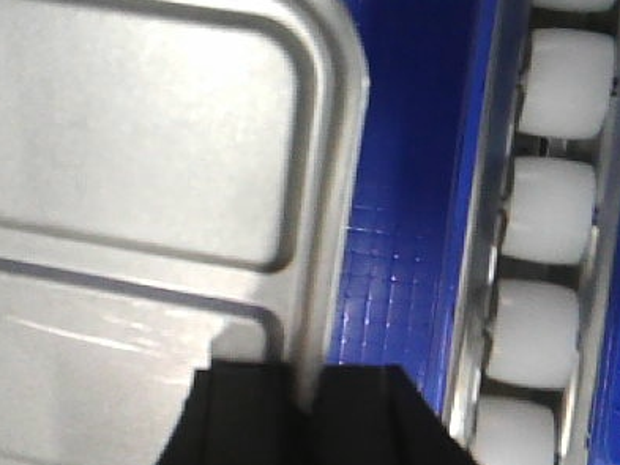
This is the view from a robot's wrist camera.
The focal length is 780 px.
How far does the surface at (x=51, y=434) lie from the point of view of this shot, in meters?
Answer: 0.142
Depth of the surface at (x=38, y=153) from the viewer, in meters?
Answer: 0.128
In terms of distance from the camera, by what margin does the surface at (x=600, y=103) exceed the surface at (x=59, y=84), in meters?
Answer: 0.106
